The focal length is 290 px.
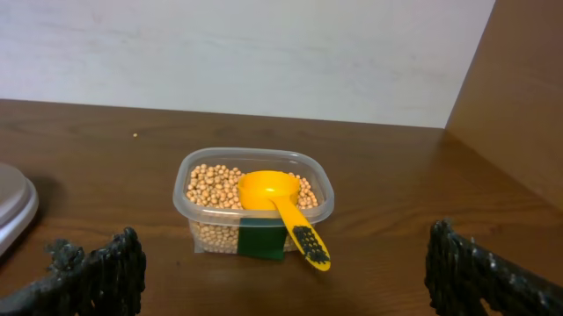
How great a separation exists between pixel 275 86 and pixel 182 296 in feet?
1.46

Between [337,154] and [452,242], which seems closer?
[452,242]

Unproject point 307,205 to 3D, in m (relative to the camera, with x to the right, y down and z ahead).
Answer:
(0.031, 0.054, 0.309)

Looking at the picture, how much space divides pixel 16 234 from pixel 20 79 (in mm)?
397

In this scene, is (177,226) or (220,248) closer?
(220,248)

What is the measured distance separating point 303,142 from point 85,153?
36.1 centimetres

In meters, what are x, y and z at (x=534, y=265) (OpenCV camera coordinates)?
(0.310, 0.133, 0.343)

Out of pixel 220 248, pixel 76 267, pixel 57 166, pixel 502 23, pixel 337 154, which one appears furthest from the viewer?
pixel 502 23

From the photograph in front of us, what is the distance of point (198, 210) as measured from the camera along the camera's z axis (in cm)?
24.9

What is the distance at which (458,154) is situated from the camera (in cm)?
59.6

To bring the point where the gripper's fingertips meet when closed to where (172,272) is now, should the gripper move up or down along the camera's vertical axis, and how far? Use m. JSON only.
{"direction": "down", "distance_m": 0.078}

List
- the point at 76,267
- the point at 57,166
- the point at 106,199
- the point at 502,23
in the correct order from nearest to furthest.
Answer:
the point at 76,267
the point at 106,199
the point at 57,166
the point at 502,23

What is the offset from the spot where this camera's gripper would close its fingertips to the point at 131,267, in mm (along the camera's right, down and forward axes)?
(-46, 0, -5)

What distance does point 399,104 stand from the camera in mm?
662

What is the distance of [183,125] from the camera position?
0.54 metres

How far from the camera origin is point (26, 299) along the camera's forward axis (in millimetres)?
59

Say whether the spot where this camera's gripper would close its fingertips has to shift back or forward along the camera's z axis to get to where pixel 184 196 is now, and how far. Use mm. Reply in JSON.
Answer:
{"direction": "forward", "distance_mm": 170}

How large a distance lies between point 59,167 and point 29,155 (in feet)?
0.19

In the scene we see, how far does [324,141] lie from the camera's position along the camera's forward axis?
56.3cm

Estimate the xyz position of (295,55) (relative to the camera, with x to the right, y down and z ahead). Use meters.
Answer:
(0.033, -0.202, 0.573)

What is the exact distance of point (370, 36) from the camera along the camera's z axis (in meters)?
0.57

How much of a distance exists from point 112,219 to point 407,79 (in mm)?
620

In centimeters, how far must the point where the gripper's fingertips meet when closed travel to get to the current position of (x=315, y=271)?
22.3

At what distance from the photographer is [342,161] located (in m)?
0.50

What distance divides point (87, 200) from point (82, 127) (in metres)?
0.21

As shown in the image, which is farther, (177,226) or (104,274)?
(177,226)

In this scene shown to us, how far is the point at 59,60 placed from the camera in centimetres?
51.3
